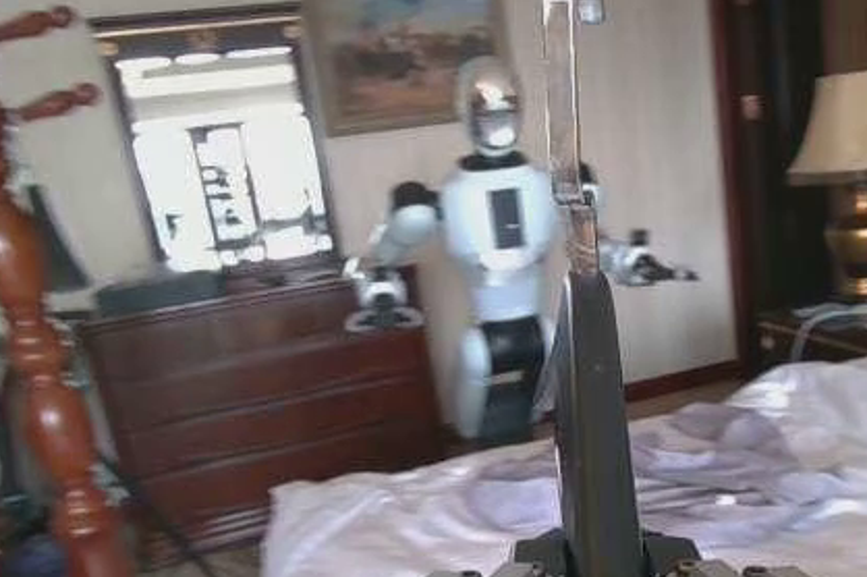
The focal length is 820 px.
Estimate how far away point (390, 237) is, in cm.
200.1
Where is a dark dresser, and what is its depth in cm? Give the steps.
Position in the image: (239, 397)
Edge pixels: (115, 441), (433, 380)
Span in pixels = √((433 − 115)² + (441 − 380)²) = 324 px
Real span ≈ 113.7 cm
Distance = focal length × real span / span in pixels = 820 × 113.7 / 324 = 287.8 cm
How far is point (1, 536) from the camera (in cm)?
254.4
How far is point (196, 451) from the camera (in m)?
2.933
